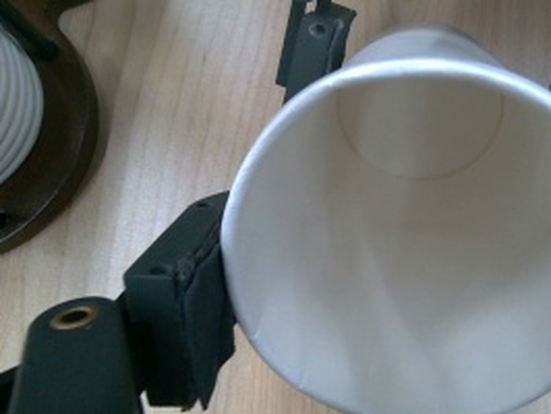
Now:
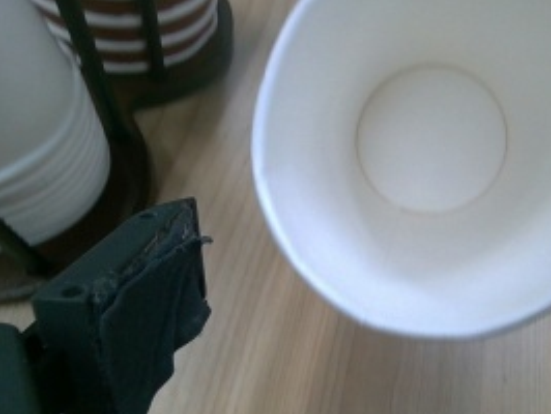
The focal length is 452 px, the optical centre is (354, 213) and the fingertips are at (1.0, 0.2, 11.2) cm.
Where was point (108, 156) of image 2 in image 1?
[35, 79]
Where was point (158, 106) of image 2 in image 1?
[88, 2]
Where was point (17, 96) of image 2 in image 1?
out of view
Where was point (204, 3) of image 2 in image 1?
out of view
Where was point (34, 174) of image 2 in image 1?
out of view
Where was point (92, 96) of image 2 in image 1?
out of view
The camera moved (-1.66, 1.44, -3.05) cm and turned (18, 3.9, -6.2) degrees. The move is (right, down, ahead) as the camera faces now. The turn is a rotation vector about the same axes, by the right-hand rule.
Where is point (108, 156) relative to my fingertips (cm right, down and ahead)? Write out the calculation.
In image 1: (35, 79)
Lens distortion: small
Corrected for the turn = (35, 79) rotated by (-18, -3.9, 6.2) degrees = (15, 187)
Parallax in x = 15 - 108 = -93 px
Pixels from centre = 15 - 354 = -339 px
Depth = (focal length · move right - pixels from centre · move ahead) / parallax = (452 · (-1.66) - (-339) · (-3.05)) / (-93) = (-750.32 - 1033.95) / (-93) = -1784.27 / (-93) = 19.2 cm
Right of the camera = (x - centre x) · depth / focal length = (108 - 354) · 19.2 / 452 = -10.4 cm
Down from the camera = (y - centre y) · depth / focal length = (156 - 213) · 19.2 / 452 = -2.4 cm
Offset = (right, down, depth) - fingertips = (-10.4, -2.4, 19.2) - (1.0, 0.2, 11.2) = (-11.4, -2.6, 8.0) cm
Between the fingers? no
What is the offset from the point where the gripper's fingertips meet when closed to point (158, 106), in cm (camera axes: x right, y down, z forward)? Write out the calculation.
In image 1: (88, 2)
Lens distortion: small
Corrected for the turn = (88, 2) rotated by (-18, -3.9, 6.2) degrees = (90, 126)
Parallax in x = 90 - 158 = -68 px
Pixels from centre = 90 - 354 = -264 px
Depth = (focal length · move right - pixels from centre · move ahead) / parallax = (452 · (-1.66) - (-264) · (-3.05)) / (-68) = (-750.32 - 805.2) / (-68) = -1555.52 / (-68) = 22.9 cm
Right of the camera = (x - centre x) · depth / focal length = (158 - 354) · 22.9 / 452 = -9.9 cm
Down from the camera = (y - centre y) · depth / focal length = (106 - 213) · 22.9 / 452 = -5.4 cm
Offset = (right, down, depth) - fingertips = (-9.9, -5.4, 22.9) - (1.0, 0.2, 11.2) = (-10.9, -5.6, 11.7) cm
Between the fingers? no
